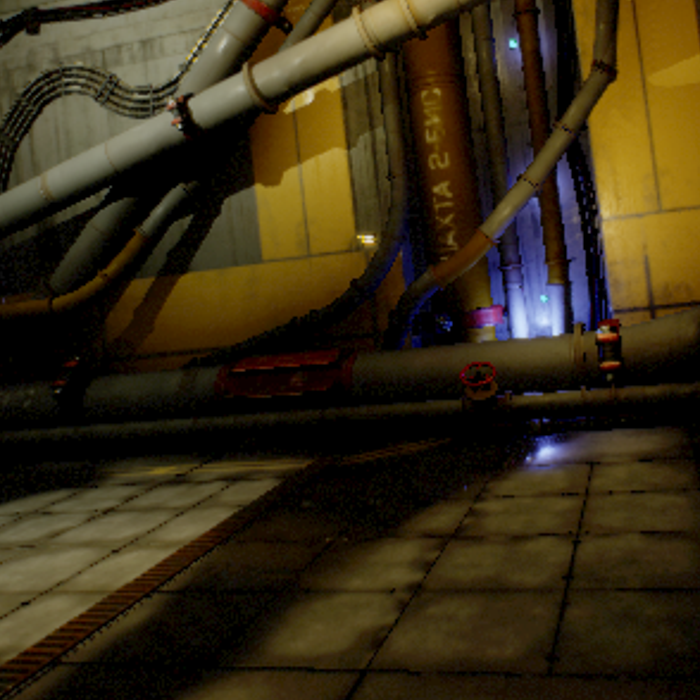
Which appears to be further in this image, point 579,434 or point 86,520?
point 579,434

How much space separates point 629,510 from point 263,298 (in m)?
6.25

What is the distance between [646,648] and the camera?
3128 mm

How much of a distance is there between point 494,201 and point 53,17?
6775mm

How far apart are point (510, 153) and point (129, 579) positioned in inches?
256

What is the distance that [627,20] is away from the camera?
7.93 meters

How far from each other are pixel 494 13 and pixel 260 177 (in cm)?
365

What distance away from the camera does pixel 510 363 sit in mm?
7713

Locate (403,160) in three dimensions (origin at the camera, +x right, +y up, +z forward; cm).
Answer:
(67, 231, 888)

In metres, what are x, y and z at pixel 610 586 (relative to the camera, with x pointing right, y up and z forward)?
(1.26, -1.09, 3.72)

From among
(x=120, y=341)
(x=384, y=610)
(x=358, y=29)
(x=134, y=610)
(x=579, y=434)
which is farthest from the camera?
(x=120, y=341)

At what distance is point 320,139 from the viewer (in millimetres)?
9464

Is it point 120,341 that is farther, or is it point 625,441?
point 120,341

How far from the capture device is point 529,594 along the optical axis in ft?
12.4

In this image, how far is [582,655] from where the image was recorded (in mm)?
3162

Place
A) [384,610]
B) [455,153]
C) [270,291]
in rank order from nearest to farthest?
1. [384,610]
2. [455,153]
3. [270,291]

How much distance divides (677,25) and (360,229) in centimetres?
442

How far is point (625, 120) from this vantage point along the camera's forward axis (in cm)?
810

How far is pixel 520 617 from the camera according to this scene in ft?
11.7

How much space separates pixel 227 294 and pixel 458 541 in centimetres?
629

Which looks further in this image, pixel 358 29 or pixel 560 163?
pixel 560 163

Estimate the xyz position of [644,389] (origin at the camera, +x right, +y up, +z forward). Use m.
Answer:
(2.73, -0.32, 6.90)

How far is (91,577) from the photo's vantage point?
198 inches
